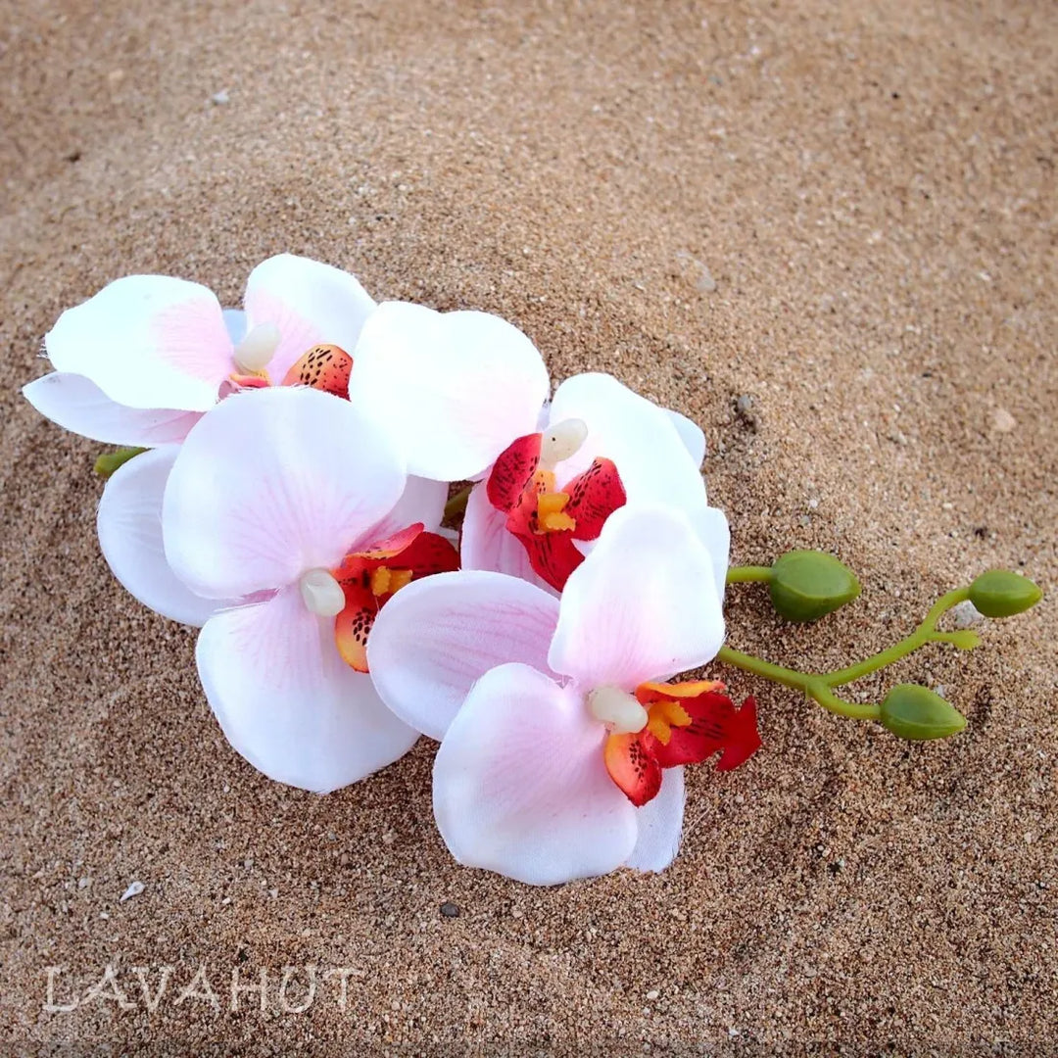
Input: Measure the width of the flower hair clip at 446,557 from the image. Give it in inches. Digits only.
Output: 3.3
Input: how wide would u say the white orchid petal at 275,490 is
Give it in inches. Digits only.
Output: 1.6
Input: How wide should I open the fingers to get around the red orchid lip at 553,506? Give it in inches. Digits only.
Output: 0.9
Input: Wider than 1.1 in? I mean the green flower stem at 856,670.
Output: yes
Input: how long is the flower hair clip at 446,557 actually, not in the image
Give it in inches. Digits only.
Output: 6.8
